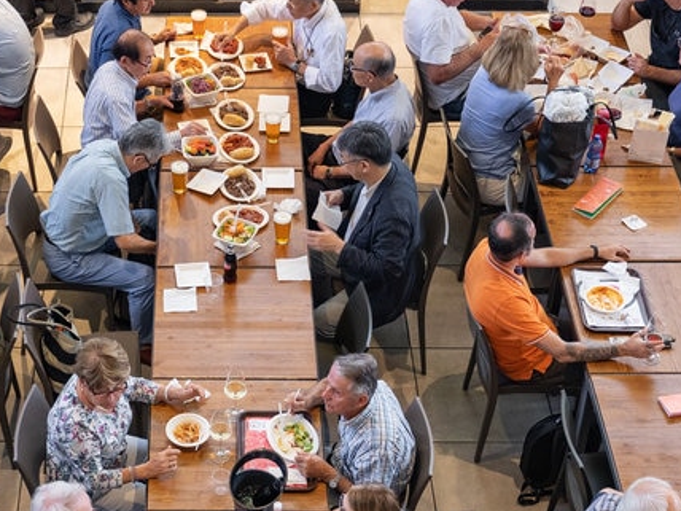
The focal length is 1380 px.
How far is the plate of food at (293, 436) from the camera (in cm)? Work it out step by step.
Edge pixels: (266, 436), (319, 436)
True span ≈ 24.3 cm
Apparent span = 319 - 266 = 53 px
Depth = focal length * true span / apparent span = 1380 * 24.3 / 53 = 632.7 cm
